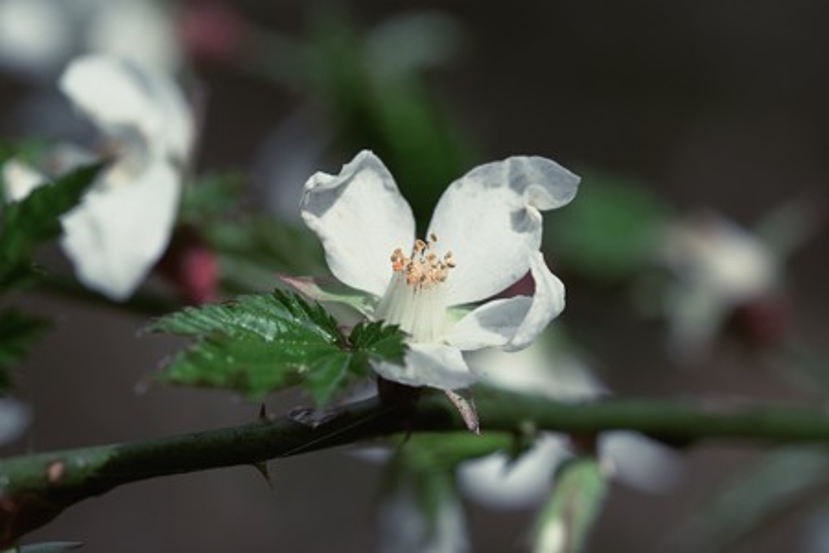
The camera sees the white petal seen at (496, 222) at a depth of 28.7 cm.
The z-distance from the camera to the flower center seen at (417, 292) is 28.2 cm.
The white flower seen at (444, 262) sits 28.9 cm from the camera.
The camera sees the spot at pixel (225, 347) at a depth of 25.4 cm.
